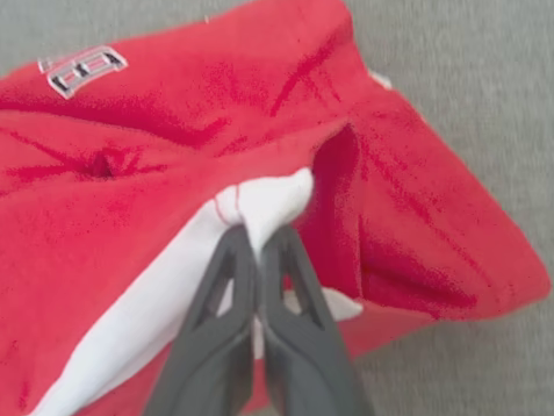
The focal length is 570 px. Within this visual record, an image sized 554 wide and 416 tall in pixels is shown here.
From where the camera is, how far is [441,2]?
0.21 meters

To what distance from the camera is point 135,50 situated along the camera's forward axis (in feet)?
0.65

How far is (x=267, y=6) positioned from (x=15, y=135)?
98 millimetres

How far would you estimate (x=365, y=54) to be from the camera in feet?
0.69

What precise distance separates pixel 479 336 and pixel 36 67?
0.17 meters

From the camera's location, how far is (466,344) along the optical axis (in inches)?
6.62

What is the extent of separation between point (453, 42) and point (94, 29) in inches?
5.94

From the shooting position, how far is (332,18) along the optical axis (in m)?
0.19

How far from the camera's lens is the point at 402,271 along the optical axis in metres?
0.15

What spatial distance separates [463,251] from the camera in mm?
157

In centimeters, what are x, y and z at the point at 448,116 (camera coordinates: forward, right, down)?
(19.4, 5.9, -3.1)

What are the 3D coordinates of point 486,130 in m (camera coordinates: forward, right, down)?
(0.189, 0.070, -0.026)

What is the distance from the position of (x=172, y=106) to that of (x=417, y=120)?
8.1 centimetres

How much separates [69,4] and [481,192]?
203 mm

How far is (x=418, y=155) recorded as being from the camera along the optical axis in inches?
6.63

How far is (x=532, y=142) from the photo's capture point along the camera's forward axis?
0.604 ft

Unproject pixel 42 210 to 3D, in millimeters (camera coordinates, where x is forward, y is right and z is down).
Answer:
(168, -70, 1)
